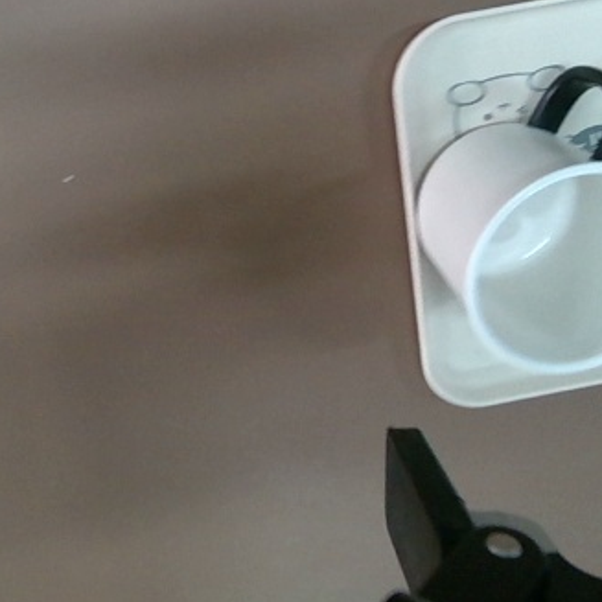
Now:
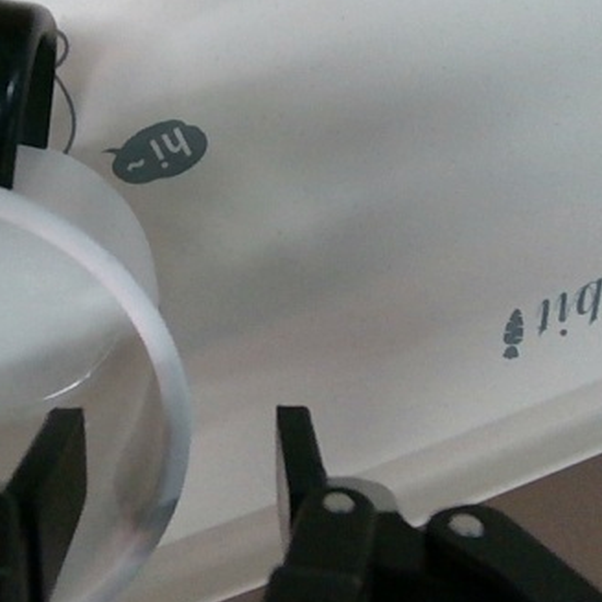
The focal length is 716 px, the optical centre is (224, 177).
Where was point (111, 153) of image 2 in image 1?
[569, 137]
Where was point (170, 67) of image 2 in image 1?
out of view
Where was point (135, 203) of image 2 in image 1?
hidden
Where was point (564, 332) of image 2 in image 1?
out of view
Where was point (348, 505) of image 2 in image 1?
on the gripper
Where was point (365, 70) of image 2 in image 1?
out of view
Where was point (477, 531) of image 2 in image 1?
on the gripper
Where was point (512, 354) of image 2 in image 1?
out of view
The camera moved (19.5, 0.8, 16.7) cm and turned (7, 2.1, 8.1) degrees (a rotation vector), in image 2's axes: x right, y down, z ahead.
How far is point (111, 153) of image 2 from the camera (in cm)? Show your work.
Same point in image 1: (569, 137)
Lens distortion: small
Without the rotation = (569, 137) rotated by (-7, -2.1, -8.1) degrees = (533, 179)
Shift in x = 533 - 111 = 422 px
Pixels from centre = 533 - 224 = 309 px
Depth = (focal length · move right - pixels from centre · move ahead) / shift = (716 · 19.5 - 309 · 16.7) / 422 = (13962 - 5160.3) / 422 = 8801.7 / 422 = 20.9 cm
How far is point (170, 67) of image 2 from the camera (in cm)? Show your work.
Same point in image 1: out of view, so can't triangulate
Estimated depth ≈ 20.4 cm
